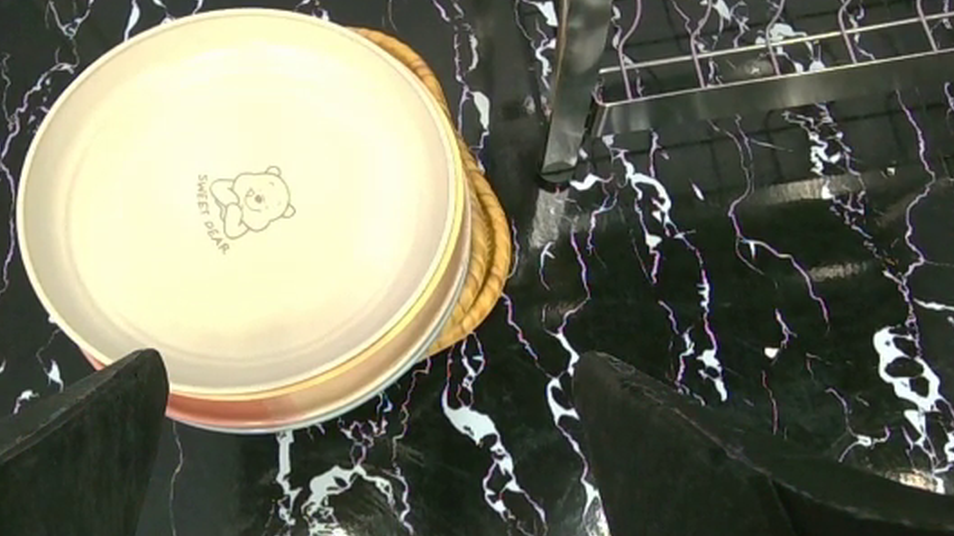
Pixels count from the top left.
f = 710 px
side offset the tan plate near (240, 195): left by 0.069 m
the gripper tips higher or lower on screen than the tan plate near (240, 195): lower
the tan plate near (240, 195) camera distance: 0.342 m
